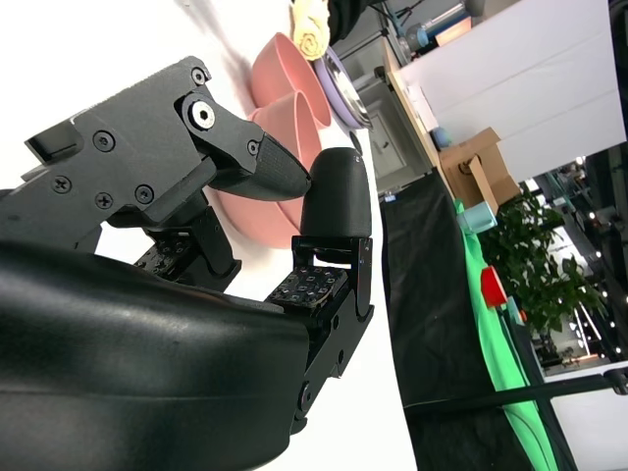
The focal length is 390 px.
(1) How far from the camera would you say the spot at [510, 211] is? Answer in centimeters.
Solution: 365.1 centimeters.
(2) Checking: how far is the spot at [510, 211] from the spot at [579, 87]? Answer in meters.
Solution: 1.760 meters.
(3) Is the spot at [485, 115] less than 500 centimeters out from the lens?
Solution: Yes.
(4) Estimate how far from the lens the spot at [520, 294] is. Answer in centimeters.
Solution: 353.7 centimeters.
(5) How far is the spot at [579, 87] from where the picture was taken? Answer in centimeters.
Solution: 203.8 centimeters.
